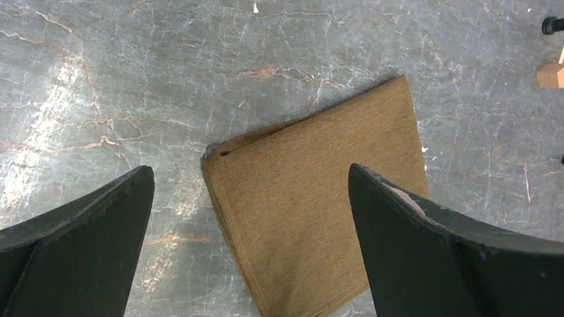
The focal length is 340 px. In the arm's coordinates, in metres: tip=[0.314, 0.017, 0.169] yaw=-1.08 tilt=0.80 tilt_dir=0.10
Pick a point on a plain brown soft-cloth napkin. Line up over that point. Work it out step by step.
Plain brown soft-cloth napkin: at (276, 168)
Spot straight below the gripper: (184, 125)
Gap right in the image ≈ 0.088 m
Gap up in the image ≈ -0.048 m
Image right, in the arm's axes = (cos(yaw), sin(yaw)) = (cos(-1.08), sin(-1.08)) = (0.471, -0.882)
Image up, in the arm's axes = (-sin(yaw), cos(yaw)) = (0.882, 0.471)
Move = gap right × image right + gap up × image up = 0.088 × (0.471, -0.882) + (-0.048) × (0.882, 0.471) = (-0.001, -0.100) m
New position = tip + move = (0.314, 0.017) + (-0.001, -0.100) = (0.313, -0.083) m
Distance to move = √((-0.001)² + (-0.100)²) = 0.100 m
Already lined up (within 0.02 m)? 0.100 ≥ 0.02, so no
